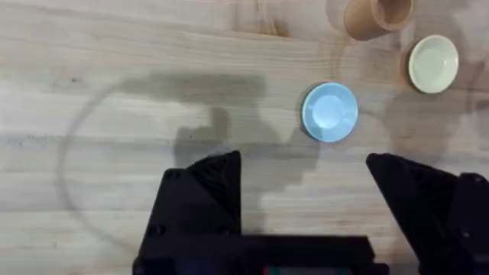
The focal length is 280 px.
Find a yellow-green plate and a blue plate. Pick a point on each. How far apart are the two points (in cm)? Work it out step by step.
Yellow-green plate: pixel (432, 64), depth ≈ 39.5 cm
Blue plate: pixel (329, 112), depth ≈ 37.6 cm
Difference in the image plane ≈ 16.8 cm
Depth difference = 39.5 − 37.6 = 1.9 cm
Distance = √(difference in the image plane² + depth difference²) = √(16.8² + 1.9²) = 16.9 cm
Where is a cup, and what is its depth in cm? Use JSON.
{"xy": [376, 15], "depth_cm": 31.4}
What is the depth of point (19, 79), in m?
0.306
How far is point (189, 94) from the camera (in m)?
0.342
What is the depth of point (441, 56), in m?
0.396
